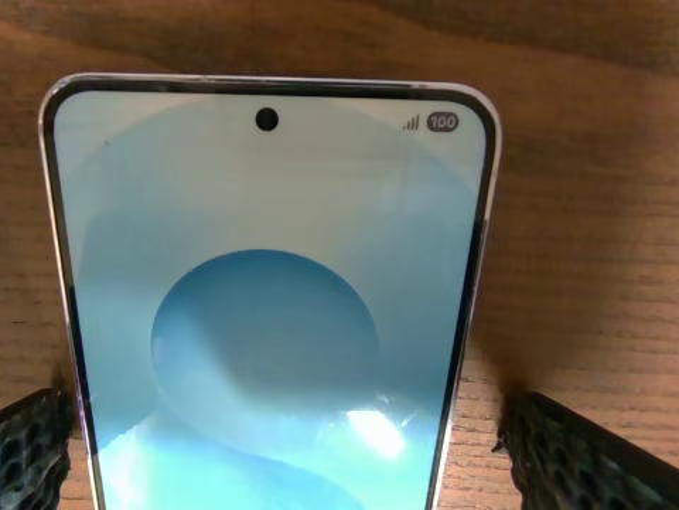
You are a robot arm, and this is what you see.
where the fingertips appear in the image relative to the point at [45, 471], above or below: above
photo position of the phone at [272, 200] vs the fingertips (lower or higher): higher
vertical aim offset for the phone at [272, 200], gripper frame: up: 2 in
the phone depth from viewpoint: 3 in
